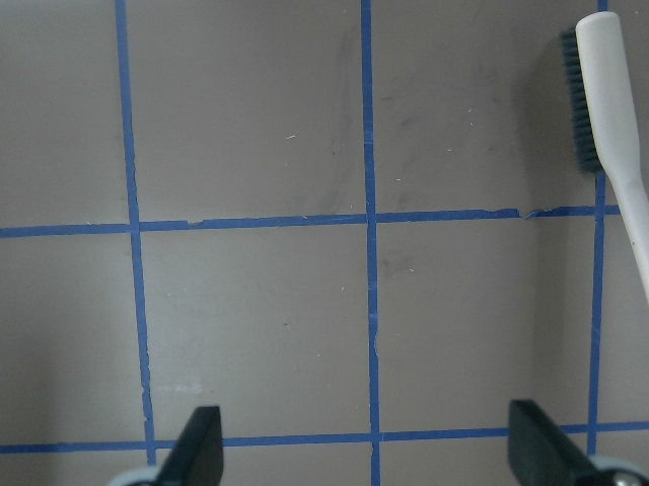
The vertical component of the beige hand brush @ (608, 112)'s offset from the gripper axis, in the wrist image, is 14.8 cm up.
To line up with the beige hand brush @ (608, 112), the gripper must shift right.
For the fingertips to be even with the beige hand brush @ (608, 112), the arm must advance 27.9 cm.
